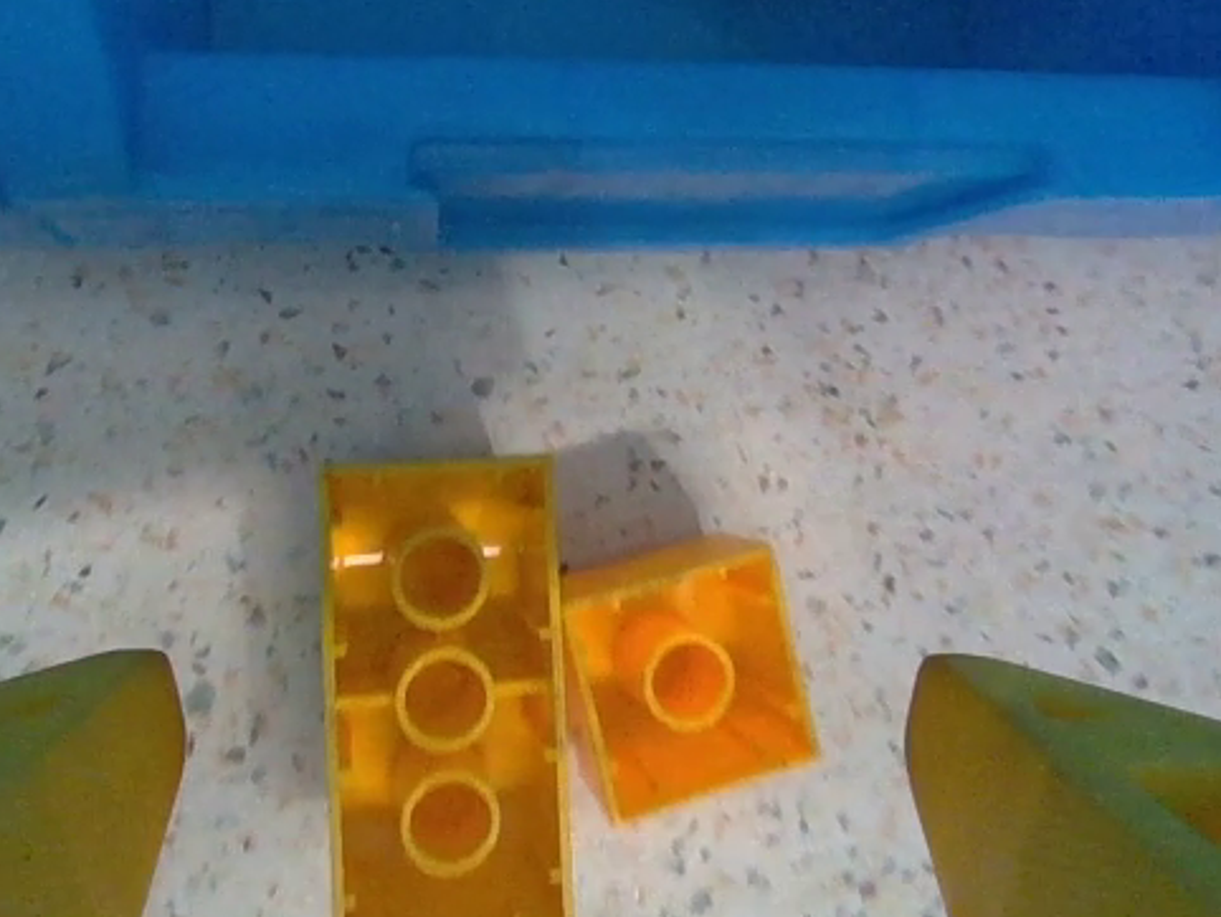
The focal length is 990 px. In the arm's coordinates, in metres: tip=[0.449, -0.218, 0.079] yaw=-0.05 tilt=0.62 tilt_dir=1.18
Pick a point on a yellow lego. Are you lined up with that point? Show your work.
Yellow lego: pixel (439, 550)
Where the gripper would land if lowered vertically: (474, 632)
Error right in the image ≈ -0.005 m
Error up in the image ≈ 0.011 m
Image right, in the arm's axes = (cos(yaw), sin(yaw)) = (cos(-0.05), sin(-0.05)) = (0.999, -0.050)
Image up, in the arm's axes = (-sin(yaw), cos(yaw)) = (0.050, 0.999)
Move = error right · image right + error up · image up = -0.005 · (0.999, -0.050) + 0.011 · (0.050, 0.999) = (-0.004, 0.011) m
Target = tip + move = (0.449, -0.218) + (-0.004, 0.011) = (0.445, -0.207) m
Distance to move = √((-0.004)² + 0.011²) = 0.012 m
Lined up (within 0.02 m)? 0.012 < 0.02, so yes
